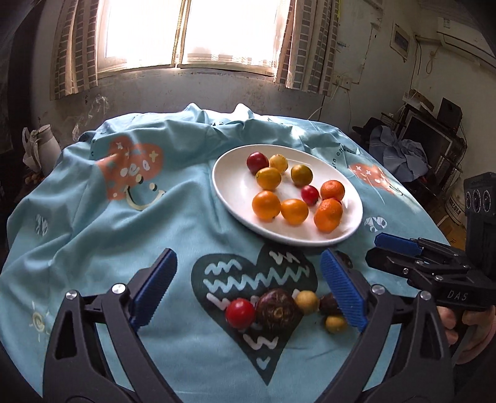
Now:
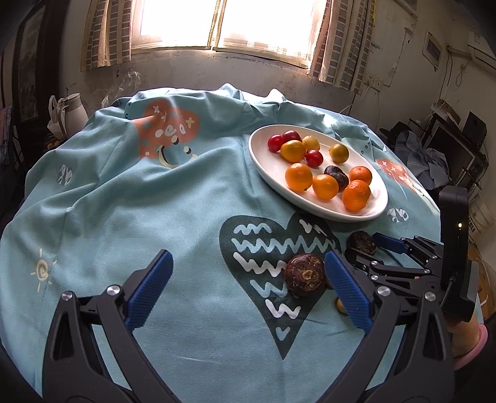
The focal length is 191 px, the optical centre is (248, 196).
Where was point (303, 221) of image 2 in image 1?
[273, 253]
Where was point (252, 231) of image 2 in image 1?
[222, 270]
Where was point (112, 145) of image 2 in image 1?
[80, 191]
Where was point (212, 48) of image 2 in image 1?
[177, 65]
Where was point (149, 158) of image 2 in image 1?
[117, 200]
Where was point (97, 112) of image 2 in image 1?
[65, 150]
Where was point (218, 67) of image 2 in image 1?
[184, 84]
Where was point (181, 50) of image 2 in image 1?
[146, 70]
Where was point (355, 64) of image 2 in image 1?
[321, 66]
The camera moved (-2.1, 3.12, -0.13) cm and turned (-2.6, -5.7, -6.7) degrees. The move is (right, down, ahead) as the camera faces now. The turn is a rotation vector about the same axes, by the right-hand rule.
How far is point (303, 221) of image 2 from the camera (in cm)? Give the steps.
Match in image 1: (273, 253)
Lens distortion: small
Corrected for the turn = (273, 253) rotated by (2.6, 5.7, 6.7) degrees = (286, 248)
Parallax in y = 248 − 221 = 27 px
Pixels from centre = 248 − 196 = 52 px
Depth = (focal length × move down − pixels from centre × move ahead) ÷ parallax = (191 × 3.12 − 52 × (-0.13)) ÷ 27 = (595.92 − (-6.76)) ÷ 27 = 602.68 ÷ 27 = 22.3 cm
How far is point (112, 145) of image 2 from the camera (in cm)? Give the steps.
Match in image 1: (80, 191)
Lens distortion: too large to triangulate
Depth by eye ≈ 21.7 cm
